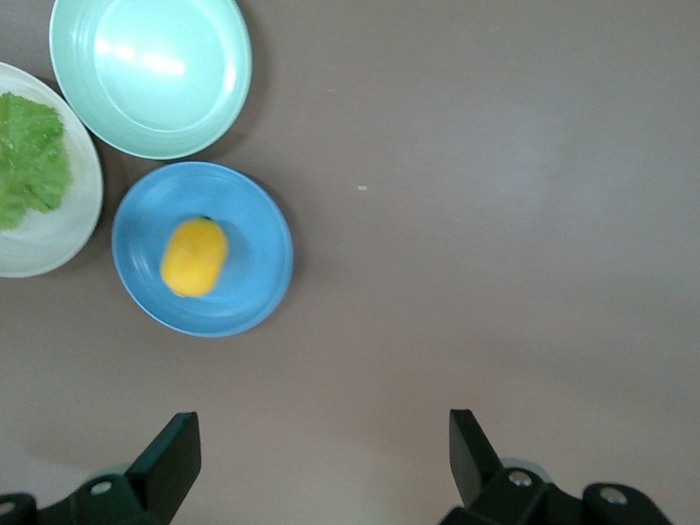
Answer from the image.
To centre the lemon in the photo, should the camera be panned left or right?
left

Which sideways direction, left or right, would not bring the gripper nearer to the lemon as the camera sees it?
right

